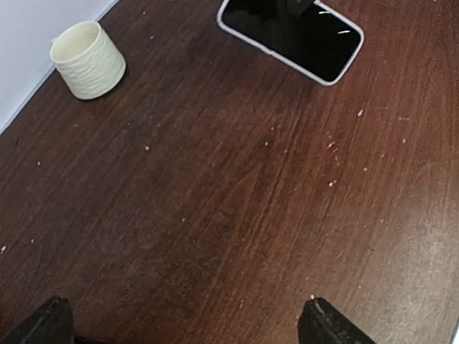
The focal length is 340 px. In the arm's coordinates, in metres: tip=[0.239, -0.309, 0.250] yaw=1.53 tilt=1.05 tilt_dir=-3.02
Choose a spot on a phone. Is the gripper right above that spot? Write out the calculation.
Phone: at (318, 43)
Where the gripper would land: (257, 338)
Offset right in the picture ≈ 0.103 m
Offset up in the picture ≈ 0.258 m
Picture right, in the arm's axes = (cos(yaw), sin(yaw)) = (cos(1.53), sin(1.53)) = (0.041, 0.999)
Picture up, in the arm's axes = (-sin(yaw), cos(yaw)) = (-0.999, 0.041)
Move = offset right * picture right + offset up * picture up = 0.103 * (0.041, 0.999) + 0.258 * (-0.999, 0.041) = (-0.254, 0.113) m
Goal = tip + move = (0.239, -0.309) + (-0.254, 0.113) = (-0.015, -0.196) m
Length of the move = sqrt((-0.254)^2 + 0.113^2) = 0.278 m
Lined up (within 0.02 m)? 0.278 >= 0.02, so no
